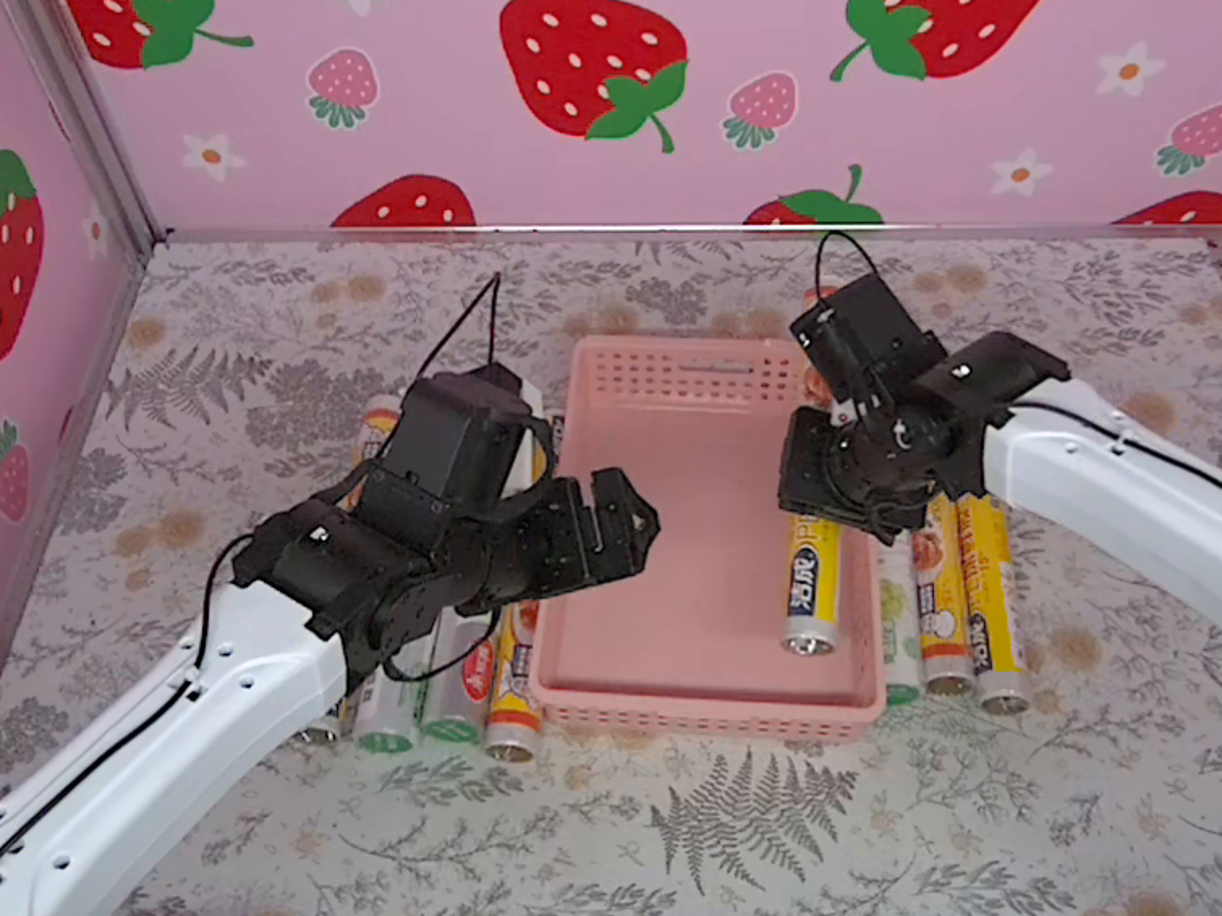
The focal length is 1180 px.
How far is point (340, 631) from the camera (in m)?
0.523
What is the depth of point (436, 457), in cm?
59.5
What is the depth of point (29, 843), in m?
0.437
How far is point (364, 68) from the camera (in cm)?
112.1
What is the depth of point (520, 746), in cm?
87.3
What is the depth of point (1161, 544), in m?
0.541
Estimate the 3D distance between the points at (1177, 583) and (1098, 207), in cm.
80.8
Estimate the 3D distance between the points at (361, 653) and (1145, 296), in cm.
92.0
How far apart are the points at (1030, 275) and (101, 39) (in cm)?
92.8
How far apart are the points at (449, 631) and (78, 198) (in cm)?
61.4
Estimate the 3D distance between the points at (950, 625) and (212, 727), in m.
0.603
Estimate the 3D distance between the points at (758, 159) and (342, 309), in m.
0.445
